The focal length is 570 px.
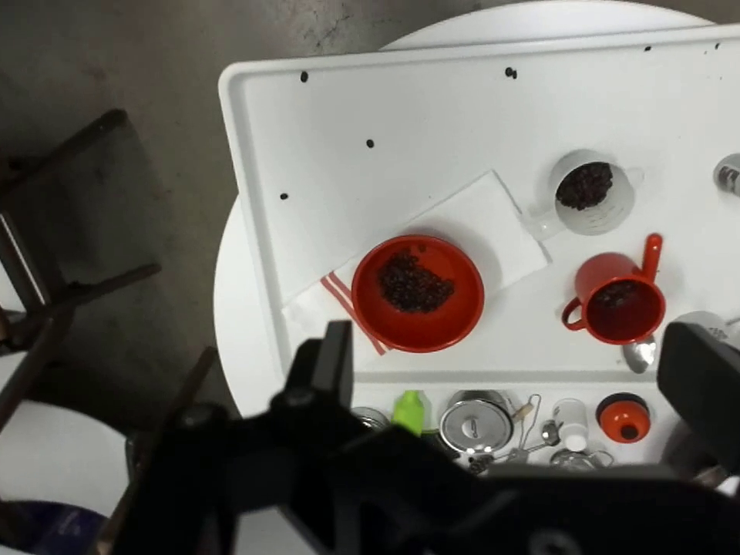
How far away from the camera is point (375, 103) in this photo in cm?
66.3

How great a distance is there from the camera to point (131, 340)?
1.864m

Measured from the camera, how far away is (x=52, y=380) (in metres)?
1.985

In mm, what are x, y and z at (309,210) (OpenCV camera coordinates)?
(-78, -87, 737)

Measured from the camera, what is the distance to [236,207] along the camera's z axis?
75.0 centimetres

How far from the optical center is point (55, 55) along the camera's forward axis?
145.7cm

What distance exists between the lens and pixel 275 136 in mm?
700

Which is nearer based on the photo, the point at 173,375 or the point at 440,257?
the point at 440,257

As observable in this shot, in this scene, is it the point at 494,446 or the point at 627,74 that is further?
the point at 494,446

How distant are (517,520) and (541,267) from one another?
0.671 meters

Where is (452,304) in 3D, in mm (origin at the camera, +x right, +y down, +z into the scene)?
(109, 36, 743)

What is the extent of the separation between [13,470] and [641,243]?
1579mm

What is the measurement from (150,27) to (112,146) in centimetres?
34.5

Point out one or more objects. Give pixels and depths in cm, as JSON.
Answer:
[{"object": "red bowl", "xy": [432, 327], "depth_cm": 75.0}]

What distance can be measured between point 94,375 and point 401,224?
5.285 ft

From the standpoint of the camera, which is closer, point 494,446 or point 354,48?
point 494,446

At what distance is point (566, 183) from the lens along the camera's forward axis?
2.138ft

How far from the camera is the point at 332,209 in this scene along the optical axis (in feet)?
2.397
